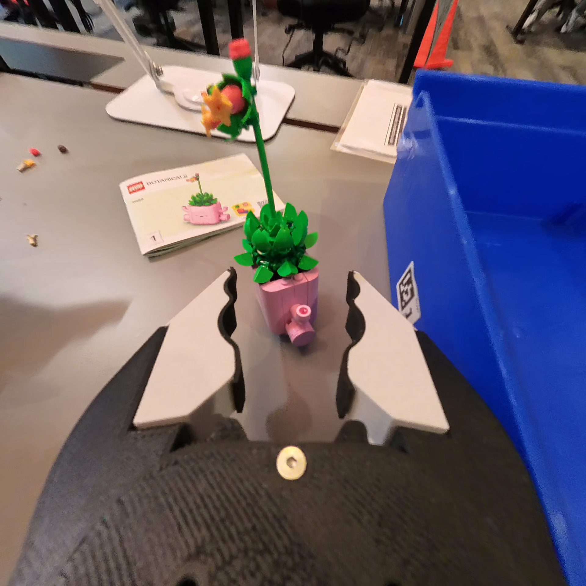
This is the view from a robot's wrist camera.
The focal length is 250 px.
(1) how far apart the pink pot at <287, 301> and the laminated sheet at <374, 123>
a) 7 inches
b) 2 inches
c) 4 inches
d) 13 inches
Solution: d
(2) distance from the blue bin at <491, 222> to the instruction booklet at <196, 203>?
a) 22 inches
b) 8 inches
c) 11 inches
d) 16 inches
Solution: c
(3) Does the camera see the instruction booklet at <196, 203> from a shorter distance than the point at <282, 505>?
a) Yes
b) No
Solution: b
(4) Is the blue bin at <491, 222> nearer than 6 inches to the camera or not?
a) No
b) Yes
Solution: a
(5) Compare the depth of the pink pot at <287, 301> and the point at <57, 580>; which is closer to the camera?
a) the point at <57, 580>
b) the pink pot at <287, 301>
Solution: a
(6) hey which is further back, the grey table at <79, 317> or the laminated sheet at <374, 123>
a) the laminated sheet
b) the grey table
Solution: a
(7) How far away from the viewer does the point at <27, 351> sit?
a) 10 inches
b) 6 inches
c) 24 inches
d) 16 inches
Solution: b
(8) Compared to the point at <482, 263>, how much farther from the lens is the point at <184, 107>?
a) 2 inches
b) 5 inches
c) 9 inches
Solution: b
